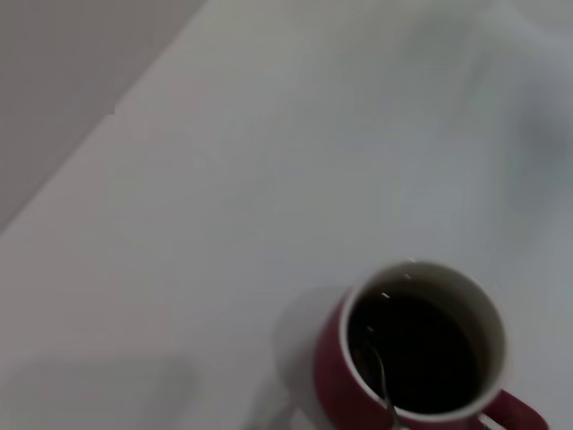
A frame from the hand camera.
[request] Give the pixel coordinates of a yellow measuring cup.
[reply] no yellow measuring cup in this image
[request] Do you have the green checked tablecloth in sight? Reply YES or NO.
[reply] NO
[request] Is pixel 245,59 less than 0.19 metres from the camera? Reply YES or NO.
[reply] NO
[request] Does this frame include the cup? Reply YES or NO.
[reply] YES
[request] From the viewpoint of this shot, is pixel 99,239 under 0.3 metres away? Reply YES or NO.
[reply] NO
